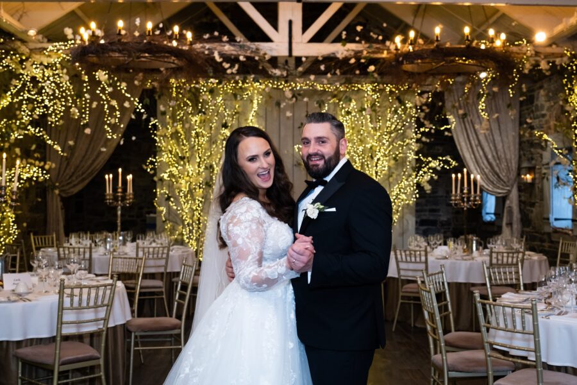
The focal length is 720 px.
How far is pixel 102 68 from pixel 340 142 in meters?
6.29

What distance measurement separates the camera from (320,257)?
9.45ft

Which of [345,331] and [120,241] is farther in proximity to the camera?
[120,241]

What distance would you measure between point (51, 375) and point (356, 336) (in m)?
3.04

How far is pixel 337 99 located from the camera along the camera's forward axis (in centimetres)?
1043

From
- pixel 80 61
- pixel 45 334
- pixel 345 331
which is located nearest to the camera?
pixel 345 331

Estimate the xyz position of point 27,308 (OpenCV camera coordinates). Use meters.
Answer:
(-1.83, 0.81, 5.05)

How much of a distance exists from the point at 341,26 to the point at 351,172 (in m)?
8.54

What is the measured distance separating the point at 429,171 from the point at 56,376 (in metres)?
7.06

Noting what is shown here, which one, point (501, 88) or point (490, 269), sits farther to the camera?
point (501, 88)

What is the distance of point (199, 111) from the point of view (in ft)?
34.2

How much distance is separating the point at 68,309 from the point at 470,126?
293 inches

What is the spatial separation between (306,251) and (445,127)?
7.83 metres

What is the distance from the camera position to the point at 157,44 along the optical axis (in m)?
7.85

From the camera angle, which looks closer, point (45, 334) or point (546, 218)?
point (45, 334)

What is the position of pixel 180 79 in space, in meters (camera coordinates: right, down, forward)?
(-1.44, -1.50, 9.57)

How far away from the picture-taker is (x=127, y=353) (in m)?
6.97

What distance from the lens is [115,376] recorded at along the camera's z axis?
5605mm

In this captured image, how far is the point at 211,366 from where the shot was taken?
3.23 metres

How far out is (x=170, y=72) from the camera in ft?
29.9

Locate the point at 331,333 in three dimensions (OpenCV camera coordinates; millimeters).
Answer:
(179, 582, 2980)

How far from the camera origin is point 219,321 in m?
3.32

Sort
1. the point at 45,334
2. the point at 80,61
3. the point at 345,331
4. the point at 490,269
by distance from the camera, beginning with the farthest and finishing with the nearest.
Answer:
the point at 80,61
the point at 490,269
the point at 45,334
the point at 345,331
